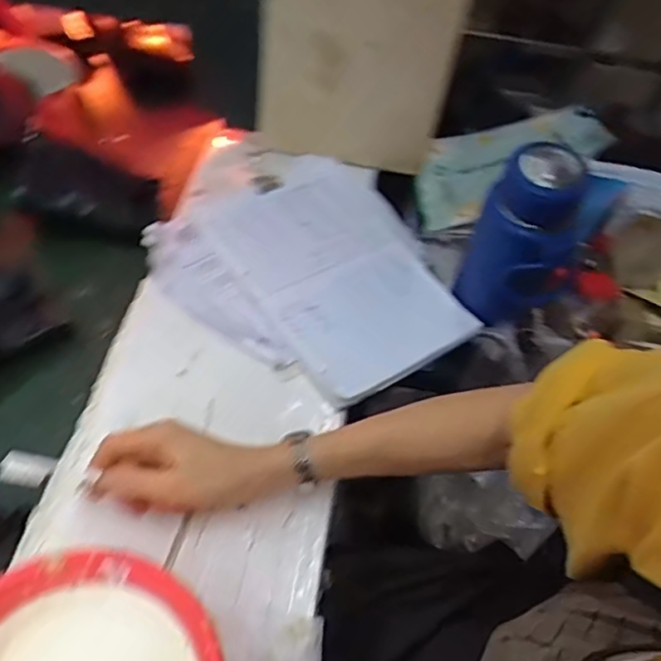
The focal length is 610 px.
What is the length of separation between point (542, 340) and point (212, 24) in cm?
52.5

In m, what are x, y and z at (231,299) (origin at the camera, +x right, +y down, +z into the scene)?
(-0.109, -0.034, 0.672)

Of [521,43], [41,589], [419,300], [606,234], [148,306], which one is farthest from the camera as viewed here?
[521,43]

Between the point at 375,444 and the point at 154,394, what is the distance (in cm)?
23.0

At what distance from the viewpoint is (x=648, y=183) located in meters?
0.80

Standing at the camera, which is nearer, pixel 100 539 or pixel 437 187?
pixel 100 539

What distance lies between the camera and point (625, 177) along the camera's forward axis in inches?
31.41

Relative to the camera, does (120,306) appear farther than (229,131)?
No

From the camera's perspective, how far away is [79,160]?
2.422 feet

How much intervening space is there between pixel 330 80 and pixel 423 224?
27.7 cm

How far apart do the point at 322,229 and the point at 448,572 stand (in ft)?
1.36

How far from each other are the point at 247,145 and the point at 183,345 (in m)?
0.36

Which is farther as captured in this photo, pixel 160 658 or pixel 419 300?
pixel 419 300

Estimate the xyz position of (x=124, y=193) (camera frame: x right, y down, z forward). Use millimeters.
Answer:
(-254, -170, 758)

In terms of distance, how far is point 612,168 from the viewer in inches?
31.58

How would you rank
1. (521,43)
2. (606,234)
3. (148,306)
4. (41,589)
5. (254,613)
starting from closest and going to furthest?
(41,589) < (254,613) < (148,306) < (606,234) < (521,43)

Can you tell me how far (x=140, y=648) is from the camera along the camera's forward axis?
453mm

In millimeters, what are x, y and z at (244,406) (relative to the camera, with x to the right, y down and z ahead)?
(-85, 75, 609)

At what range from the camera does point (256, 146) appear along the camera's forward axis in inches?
33.10

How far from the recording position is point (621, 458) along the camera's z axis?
0.923 ft

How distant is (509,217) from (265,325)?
271mm

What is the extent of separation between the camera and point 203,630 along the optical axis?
1.362 feet

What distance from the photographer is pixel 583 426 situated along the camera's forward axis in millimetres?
335
